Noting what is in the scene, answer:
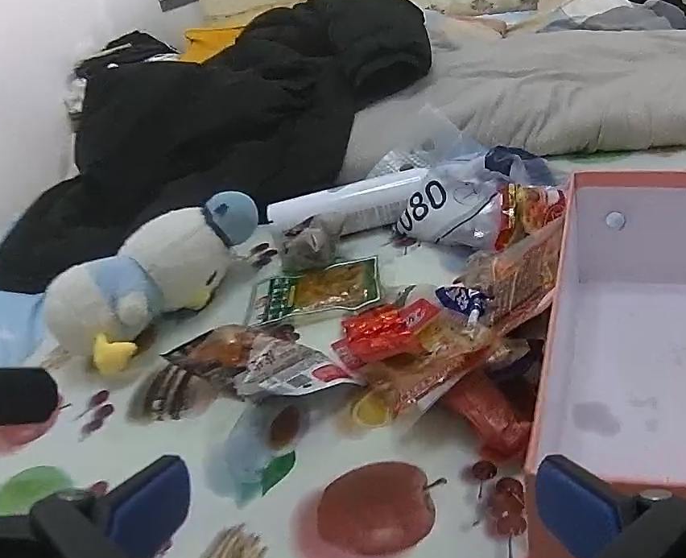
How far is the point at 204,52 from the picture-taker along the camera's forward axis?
1868 millimetres

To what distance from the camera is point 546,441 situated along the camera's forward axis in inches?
11.67

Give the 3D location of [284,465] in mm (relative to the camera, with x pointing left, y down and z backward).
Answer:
(46, 144, -447)

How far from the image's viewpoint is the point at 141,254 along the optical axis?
618 millimetres

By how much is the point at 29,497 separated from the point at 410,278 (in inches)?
17.31

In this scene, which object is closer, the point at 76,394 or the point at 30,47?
the point at 76,394

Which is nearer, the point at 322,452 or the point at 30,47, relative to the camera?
the point at 322,452

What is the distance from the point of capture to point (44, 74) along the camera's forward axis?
1.81m

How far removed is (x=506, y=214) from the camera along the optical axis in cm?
56.2

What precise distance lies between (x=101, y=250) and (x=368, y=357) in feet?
1.64

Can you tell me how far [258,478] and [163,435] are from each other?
0.12 meters

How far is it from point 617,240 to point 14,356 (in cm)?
71.7

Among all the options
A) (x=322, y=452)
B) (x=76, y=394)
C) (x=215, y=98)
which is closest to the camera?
(x=322, y=452)

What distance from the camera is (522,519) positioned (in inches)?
13.93

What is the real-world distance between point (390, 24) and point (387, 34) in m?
0.04

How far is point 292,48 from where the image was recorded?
0.98 metres

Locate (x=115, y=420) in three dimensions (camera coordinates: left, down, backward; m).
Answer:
(0.224, 0.135, -0.543)

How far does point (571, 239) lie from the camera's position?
1.441 feet

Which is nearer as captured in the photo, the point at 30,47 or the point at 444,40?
the point at 444,40

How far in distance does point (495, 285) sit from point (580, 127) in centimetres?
39.1

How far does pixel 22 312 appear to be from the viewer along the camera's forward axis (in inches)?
30.53

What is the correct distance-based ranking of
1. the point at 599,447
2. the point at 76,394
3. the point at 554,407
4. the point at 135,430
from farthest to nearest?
the point at 76,394 → the point at 135,430 → the point at 599,447 → the point at 554,407

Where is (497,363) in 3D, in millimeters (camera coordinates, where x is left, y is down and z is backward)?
(-114, 62, -428)
